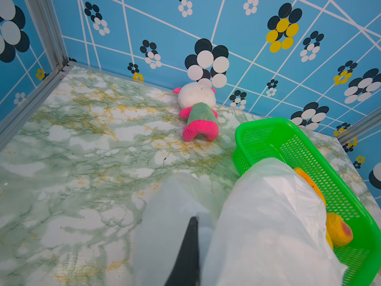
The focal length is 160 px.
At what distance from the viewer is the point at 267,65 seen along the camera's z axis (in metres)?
0.512

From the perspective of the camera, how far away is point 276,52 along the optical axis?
18.82 inches

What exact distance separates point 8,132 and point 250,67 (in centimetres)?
66.5

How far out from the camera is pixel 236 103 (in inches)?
24.92

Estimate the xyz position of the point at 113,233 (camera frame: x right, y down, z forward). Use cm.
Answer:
(-14.2, 15.7, 31.5)

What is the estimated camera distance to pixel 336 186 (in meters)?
0.423

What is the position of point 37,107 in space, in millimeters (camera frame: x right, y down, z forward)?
(-372, -83, 403)

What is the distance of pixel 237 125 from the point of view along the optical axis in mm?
576

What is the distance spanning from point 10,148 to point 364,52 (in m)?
0.949

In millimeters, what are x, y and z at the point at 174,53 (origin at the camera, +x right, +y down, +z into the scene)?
(-51, -269, 499)

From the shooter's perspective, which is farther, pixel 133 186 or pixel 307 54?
pixel 307 54

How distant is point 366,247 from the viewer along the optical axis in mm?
357

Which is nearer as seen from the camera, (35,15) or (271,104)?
(35,15)

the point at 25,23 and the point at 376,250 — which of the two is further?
the point at 25,23

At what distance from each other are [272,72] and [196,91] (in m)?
0.280

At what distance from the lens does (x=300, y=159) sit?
49.5 centimetres

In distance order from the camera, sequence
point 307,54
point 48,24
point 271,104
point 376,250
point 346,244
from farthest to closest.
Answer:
1. point 271,104
2. point 307,54
3. point 48,24
4. point 346,244
5. point 376,250

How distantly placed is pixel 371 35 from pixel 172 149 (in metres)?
0.650

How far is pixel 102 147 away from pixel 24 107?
0.233 m

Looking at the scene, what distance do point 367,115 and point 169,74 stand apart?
2.731 feet

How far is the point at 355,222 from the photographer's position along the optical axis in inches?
15.43

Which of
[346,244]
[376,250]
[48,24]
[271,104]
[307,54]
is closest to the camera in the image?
[376,250]

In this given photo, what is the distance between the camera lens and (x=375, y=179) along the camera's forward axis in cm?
61.7
